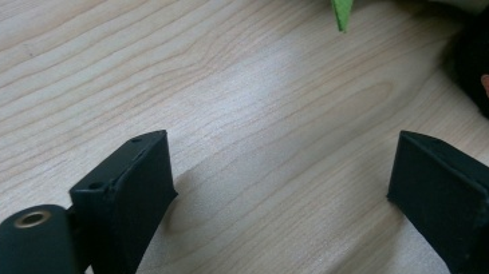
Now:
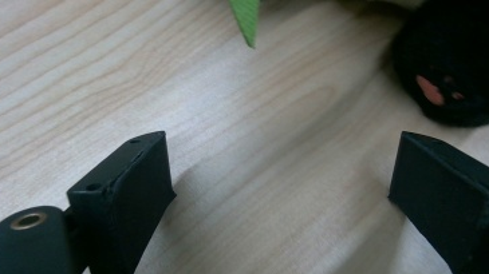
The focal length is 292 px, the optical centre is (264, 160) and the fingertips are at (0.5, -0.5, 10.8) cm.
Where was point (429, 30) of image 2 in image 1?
out of view
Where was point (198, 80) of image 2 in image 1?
[261, 68]
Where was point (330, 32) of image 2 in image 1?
[388, 31]
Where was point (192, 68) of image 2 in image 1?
[254, 56]
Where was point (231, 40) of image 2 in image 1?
[291, 32]
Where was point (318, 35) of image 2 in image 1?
[376, 33]
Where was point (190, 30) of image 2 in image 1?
[252, 20]
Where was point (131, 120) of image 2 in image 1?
[197, 101]
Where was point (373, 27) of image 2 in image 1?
[431, 28]
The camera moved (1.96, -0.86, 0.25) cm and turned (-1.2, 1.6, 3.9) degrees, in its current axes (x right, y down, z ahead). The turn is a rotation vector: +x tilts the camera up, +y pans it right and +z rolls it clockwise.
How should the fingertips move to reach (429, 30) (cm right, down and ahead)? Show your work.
Match in image 1: out of view, so can't triangulate
Estimated depth ≈ 9.6 cm
Right of the camera = (x - centre x) × depth / focal length = (429 - 264) × 9.6 / 292 = 5.4 cm
Down from the camera = (y - centre y) × depth / focal length = (30 - 160) × 9.6 / 292 = -4.3 cm
Offset = (right, down, depth) - fingertips = (5.4, -4.3, 9.6) - (0.5, -0.5, 10.8) = (4.9, -3.8, -1.2) cm
Between the fingers? no
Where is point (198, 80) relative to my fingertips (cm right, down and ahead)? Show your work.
Match in image 1: (261, 68)
Lens distortion: small
Without the rotation = (261, 68) rotated by (1.2, -1.6, -3.9) degrees = (246, 62)
Parallax in x = 246 - 198 = 48 px
Pixels from centre = 246 - 264 = -18 px
Depth = (focal length × move right - pixels from centre × move ahead) / parallax = (292 × 1.96 - (-18) × 0.25) / 48 = (572.32 - (-4.5)) / 48 = 576.82 / 48 = 12.0 cm
Right of the camera = (x - centre x) × depth / focal length = (198 - 264) × 12.0 / 292 = -2.7 cm
Down from the camera = (y - centre y) × depth / focal length = (80 - 160) × 12.0 / 292 = -3.3 cm
Offset = (right, down, depth) - fingertips = (-2.7, -3.3, 12.0) - (0.5, -0.5, 10.8) = (-3.2, -2.8, 1.2) cm
Between the fingers? no
